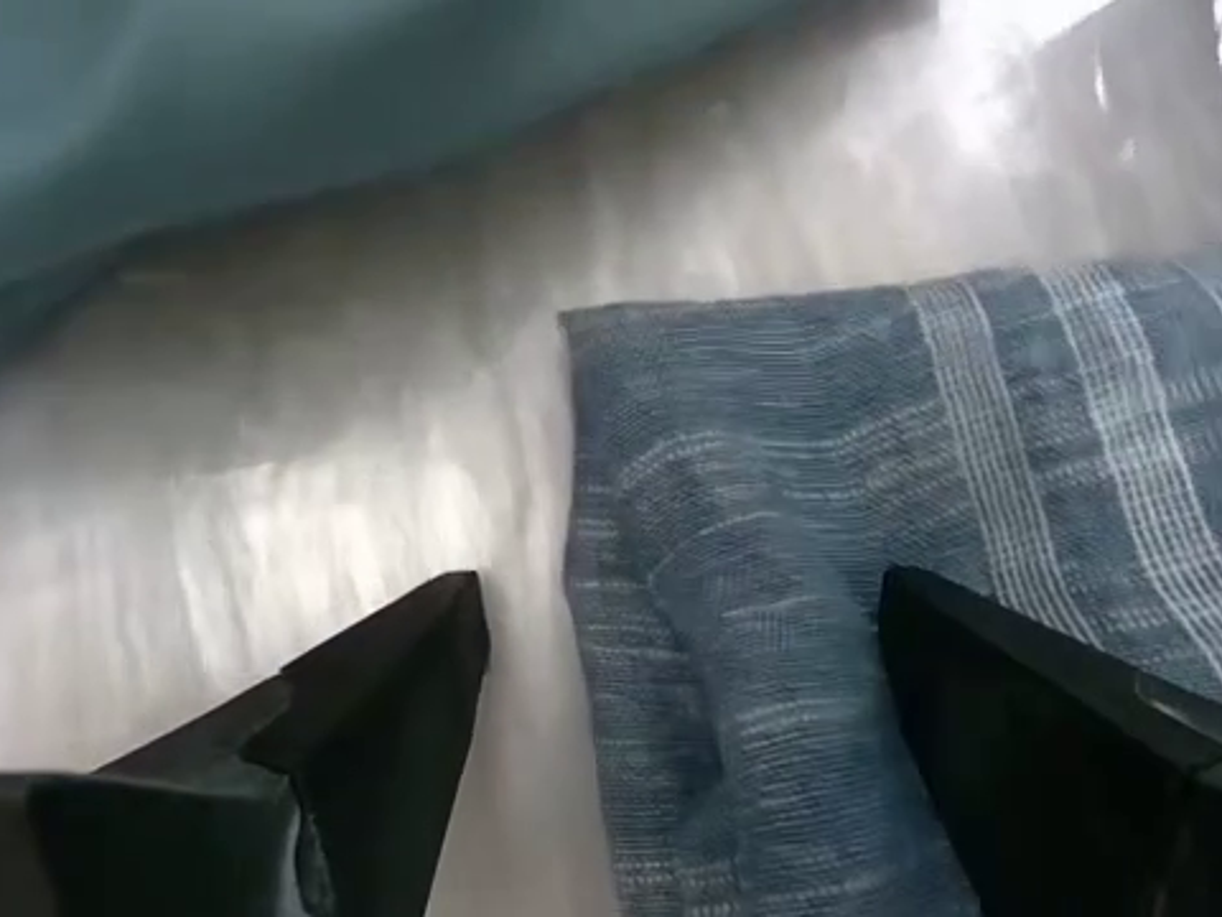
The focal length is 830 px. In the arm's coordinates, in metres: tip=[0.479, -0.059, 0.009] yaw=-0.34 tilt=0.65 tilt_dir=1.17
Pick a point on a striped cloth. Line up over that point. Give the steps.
Striped cloth: pixel (1098, 436)
Where the gripper would land: (676, 611)
Gap right in the image ≈ 0.052 m
Gap up in the image ≈ 0.019 m
Image right, in the arm's axes = (cos(yaw), sin(yaw)) = (cos(-0.34), sin(-0.34)) = (0.943, -0.333)
Image up, in the arm's axes = (-sin(yaw), cos(yaw)) = (0.333, 0.943)
Move = gap right × image right + gap up × image up = 0.052 × (0.943, -0.333) + 0.019 × (0.333, 0.943) = (0.055, 0.001) m
Goal = tip + move = (0.479, -0.059) + (0.055, 0.001) = (0.534, -0.058) m
Distance to move = √(0.055² + 0.001²) = 0.055 m
Lined up before the move (within 0.02 m)? 0.055 ≥ 0.02, so no
